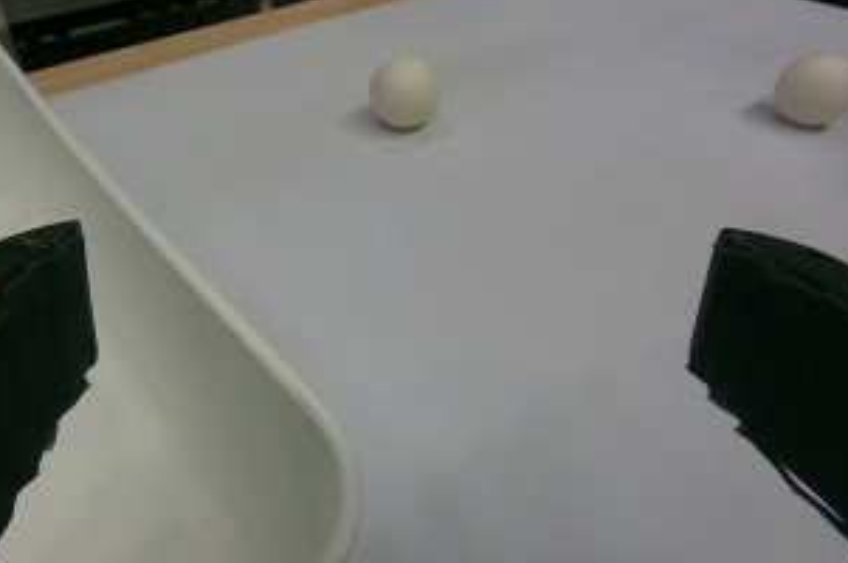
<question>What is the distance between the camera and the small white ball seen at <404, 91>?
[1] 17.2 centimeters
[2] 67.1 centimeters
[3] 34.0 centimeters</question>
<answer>[3] 34.0 centimeters</answer>
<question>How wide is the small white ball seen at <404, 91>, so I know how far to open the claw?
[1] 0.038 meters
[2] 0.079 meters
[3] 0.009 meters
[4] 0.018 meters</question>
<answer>[1] 0.038 meters</answer>
